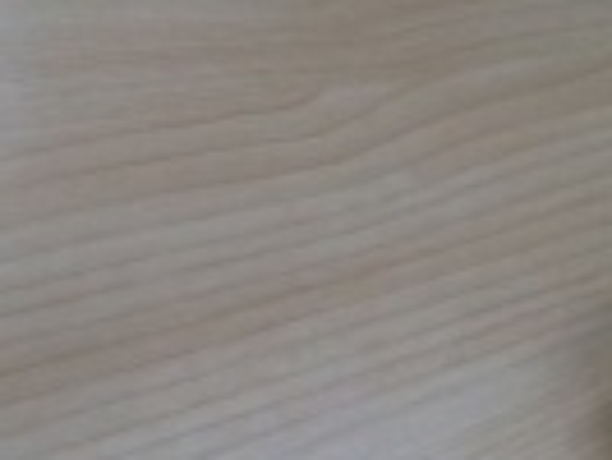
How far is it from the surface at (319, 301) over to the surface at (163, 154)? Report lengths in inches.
Roughly 1.8 inches.
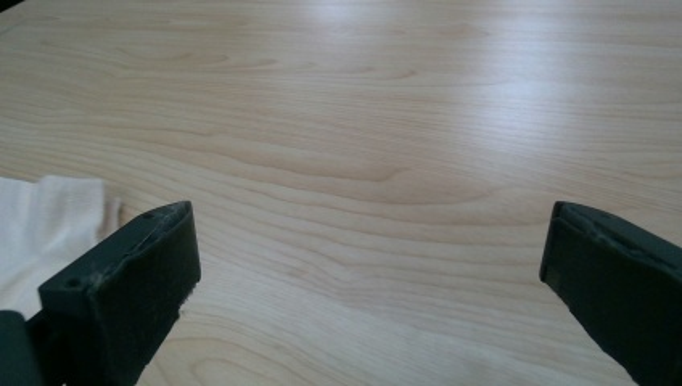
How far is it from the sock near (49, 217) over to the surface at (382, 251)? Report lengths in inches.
Roughly 8.0 inches.
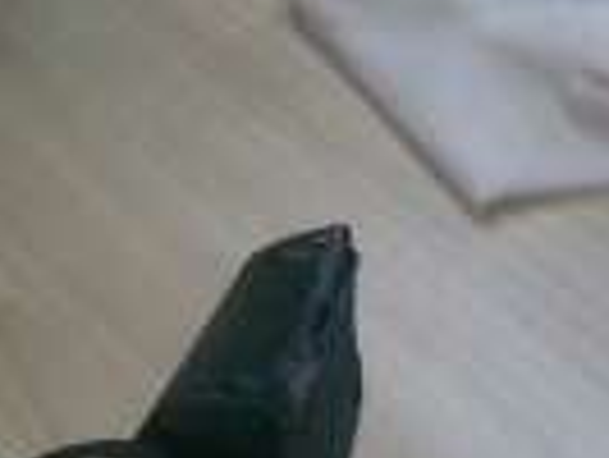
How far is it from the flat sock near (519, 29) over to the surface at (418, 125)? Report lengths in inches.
Roughly 1.2 inches.
